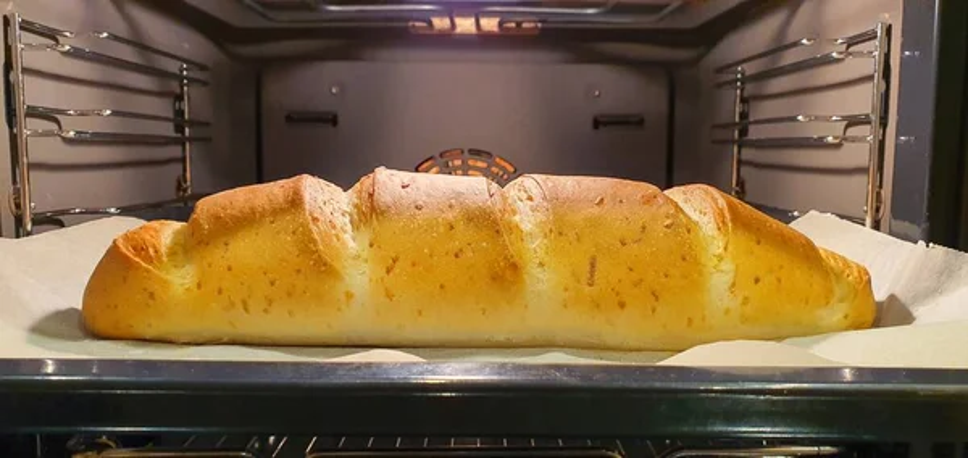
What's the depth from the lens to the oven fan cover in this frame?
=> 117.6 cm
